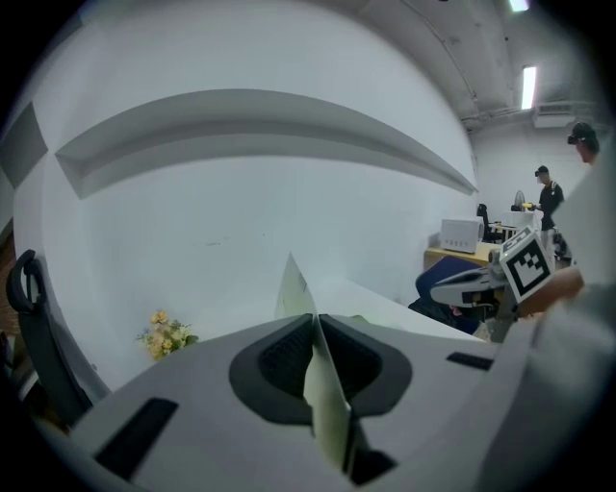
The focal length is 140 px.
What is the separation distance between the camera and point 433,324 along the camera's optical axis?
1.018 feet

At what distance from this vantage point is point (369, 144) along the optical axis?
25.68 inches

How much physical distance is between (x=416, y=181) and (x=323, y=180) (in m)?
0.829

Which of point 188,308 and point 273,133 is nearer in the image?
point 188,308

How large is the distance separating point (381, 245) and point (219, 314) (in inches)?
33.10

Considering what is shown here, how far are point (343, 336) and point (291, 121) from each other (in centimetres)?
67.1

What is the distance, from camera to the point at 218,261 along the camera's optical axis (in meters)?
0.438

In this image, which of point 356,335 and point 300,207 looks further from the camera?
point 300,207

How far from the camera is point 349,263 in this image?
68.3 centimetres

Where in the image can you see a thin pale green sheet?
(325, 405)

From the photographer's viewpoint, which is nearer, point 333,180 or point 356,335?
point 356,335

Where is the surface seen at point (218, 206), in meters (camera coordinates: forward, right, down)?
(0.419, -0.296, -0.131)

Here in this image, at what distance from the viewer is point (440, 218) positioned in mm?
1165

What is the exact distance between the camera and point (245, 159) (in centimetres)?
43.2

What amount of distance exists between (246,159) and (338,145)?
1.334ft

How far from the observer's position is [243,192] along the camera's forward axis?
448mm

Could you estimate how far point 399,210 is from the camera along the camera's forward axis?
816 mm

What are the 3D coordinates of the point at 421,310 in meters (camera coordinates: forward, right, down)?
(0.602, 0.569, 0.333)
